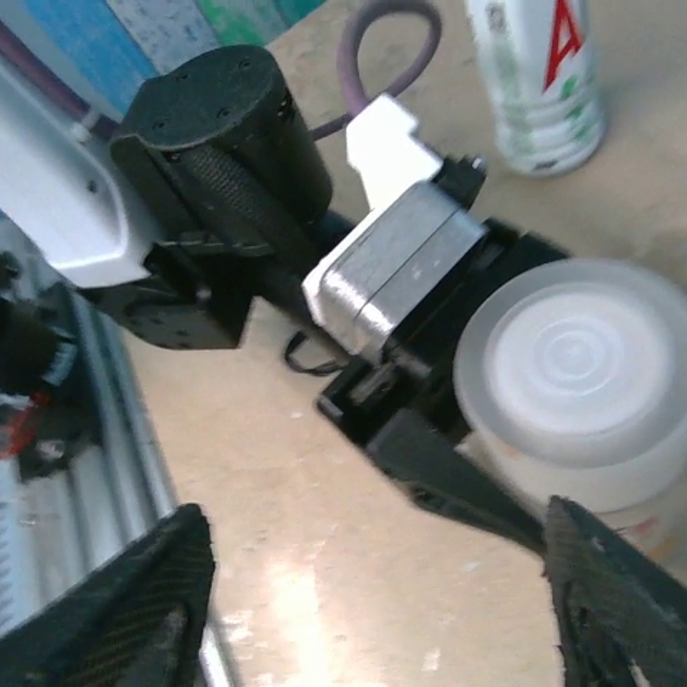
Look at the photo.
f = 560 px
camera fixed. does the red label move left or right to get centred horizontally? Return JSON.
Answer: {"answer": "left"}
If I jog the gripper right, will it be heading away from the white-labelled bottle? Return JSON.
Answer: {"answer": false}
Gripper should back off from the white-labelled bottle. Down or up in the image? Return JSON.
Answer: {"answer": "down"}
Which vertical direction in the image should the gripper move in to line up with the red label? Return JSON.
Answer: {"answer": "up"}
